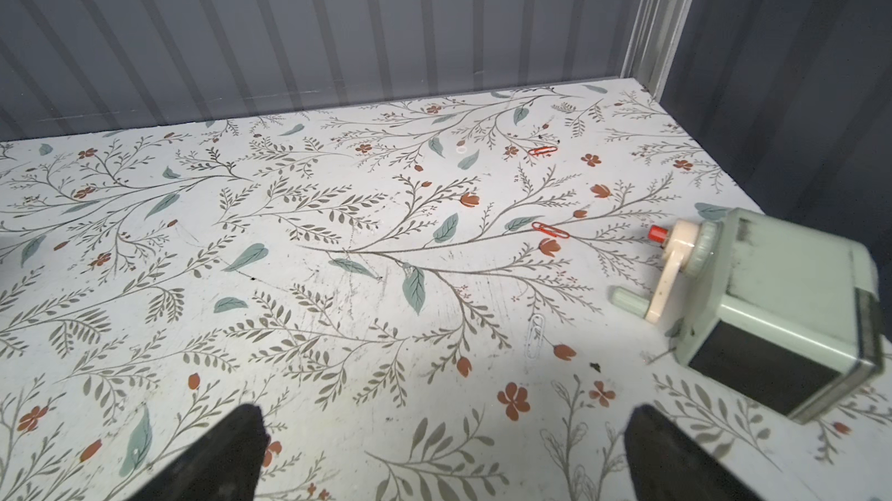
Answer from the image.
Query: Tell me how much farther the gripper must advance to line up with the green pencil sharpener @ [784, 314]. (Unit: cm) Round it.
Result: 6
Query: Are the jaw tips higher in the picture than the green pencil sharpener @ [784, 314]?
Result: no
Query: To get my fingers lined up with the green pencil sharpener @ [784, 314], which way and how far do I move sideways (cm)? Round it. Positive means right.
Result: 14
